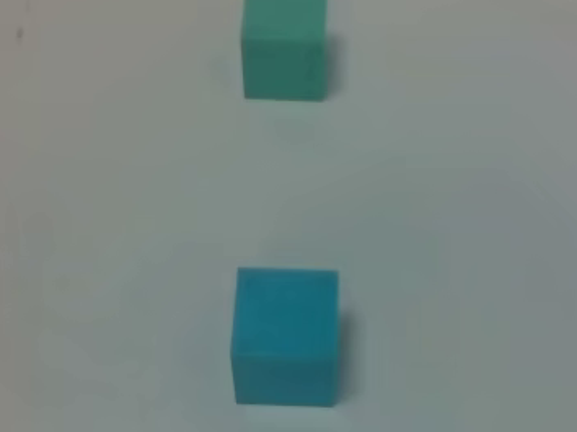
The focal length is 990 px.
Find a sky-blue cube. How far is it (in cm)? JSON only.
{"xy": [287, 336], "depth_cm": 37.5}
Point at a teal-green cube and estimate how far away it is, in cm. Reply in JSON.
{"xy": [287, 39], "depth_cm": 47.5}
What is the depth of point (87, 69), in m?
0.516
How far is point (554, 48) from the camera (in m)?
0.535
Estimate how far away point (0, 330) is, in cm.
42.1
